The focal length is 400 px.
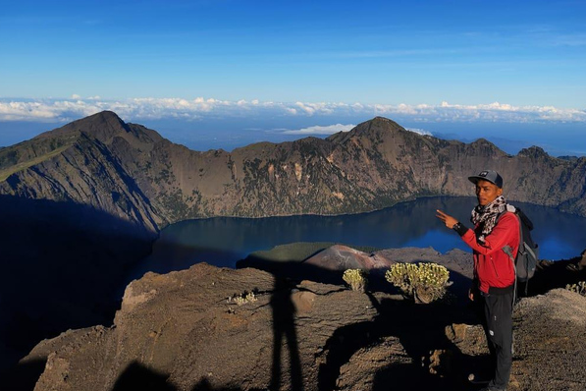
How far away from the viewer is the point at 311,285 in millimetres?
28636

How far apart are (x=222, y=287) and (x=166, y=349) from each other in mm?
6210

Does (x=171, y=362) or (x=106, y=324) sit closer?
(x=171, y=362)

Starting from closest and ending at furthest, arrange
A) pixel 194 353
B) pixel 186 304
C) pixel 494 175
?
pixel 494 175
pixel 194 353
pixel 186 304

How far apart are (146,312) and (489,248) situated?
80.1ft

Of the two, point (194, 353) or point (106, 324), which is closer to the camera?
point (194, 353)

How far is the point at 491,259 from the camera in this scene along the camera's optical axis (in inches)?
317

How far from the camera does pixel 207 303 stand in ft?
86.8

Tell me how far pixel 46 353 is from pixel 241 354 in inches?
1109

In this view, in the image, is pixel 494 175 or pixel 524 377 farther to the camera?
pixel 524 377

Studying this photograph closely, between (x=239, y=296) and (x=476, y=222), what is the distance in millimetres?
20277

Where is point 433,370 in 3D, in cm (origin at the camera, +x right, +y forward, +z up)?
(433, 1207, -539)

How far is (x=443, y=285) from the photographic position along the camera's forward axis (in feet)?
89.4

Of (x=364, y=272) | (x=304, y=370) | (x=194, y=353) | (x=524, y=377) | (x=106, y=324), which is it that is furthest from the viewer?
(x=106, y=324)

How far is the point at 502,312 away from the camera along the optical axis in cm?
828

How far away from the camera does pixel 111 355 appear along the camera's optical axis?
1024 inches

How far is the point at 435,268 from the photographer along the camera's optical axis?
1117 inches

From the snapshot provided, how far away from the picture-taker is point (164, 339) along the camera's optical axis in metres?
24.1

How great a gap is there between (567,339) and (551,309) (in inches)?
123

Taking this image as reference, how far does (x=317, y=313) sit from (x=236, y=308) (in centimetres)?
522

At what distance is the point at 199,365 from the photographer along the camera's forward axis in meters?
20.7

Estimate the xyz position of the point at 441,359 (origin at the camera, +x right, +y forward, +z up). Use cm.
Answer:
(466, 1227, -513)

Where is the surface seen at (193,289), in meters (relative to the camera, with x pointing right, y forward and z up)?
(-6.93, 28.79, -6.63)
